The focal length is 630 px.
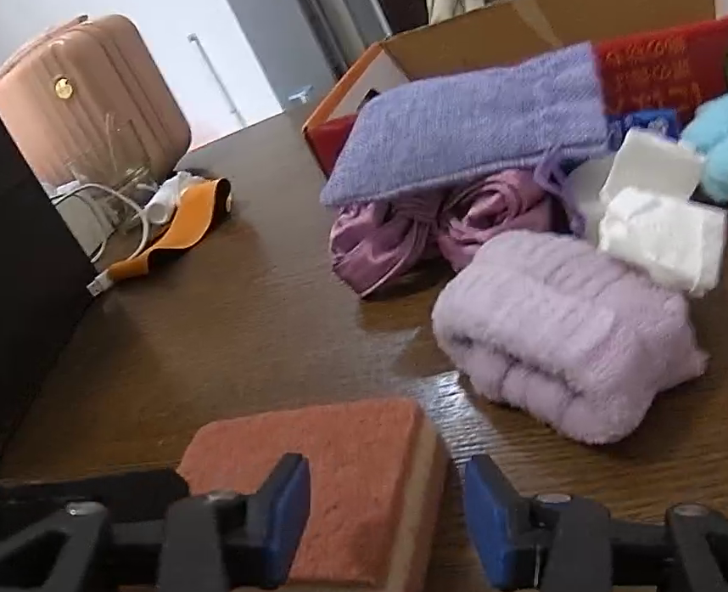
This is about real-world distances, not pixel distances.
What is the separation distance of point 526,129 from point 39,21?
343.9 cm

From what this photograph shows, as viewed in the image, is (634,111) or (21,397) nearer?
(634,111)

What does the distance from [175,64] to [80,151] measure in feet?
8.165

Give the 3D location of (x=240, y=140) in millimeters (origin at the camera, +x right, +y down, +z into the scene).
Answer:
(-159, -199, 786)

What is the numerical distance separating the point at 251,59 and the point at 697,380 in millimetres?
2933

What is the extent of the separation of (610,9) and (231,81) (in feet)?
8.785

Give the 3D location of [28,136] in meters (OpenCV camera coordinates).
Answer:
(-0.410, -0.197, 0.677)

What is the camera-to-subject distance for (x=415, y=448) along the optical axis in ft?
0.653

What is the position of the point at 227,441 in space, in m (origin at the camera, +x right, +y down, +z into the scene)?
(-0.049, 0.051, 0.218)

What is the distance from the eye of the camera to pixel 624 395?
17.7 cm

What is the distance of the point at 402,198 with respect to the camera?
31.4cm

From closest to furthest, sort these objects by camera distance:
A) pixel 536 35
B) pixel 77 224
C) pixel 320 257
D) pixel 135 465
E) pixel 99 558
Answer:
pixel 99 558 → pixel 135 465 → pixel 320 257 → pixel 536 35 → pixel 77 224

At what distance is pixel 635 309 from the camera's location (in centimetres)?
18.9

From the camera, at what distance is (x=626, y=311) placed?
0.622 ft

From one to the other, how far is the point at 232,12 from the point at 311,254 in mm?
2685

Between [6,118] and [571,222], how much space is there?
694mm

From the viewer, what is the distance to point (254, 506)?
3.97 inches

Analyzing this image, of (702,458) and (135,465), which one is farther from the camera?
(135,465)

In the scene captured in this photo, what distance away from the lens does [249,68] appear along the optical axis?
2.850m

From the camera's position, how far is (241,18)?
2758 millimetres

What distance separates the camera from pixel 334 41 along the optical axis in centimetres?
389.8

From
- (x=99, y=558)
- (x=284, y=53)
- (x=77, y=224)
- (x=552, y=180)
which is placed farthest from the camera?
(x=284, y=53)

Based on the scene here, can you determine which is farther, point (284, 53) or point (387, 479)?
point (284, 53)
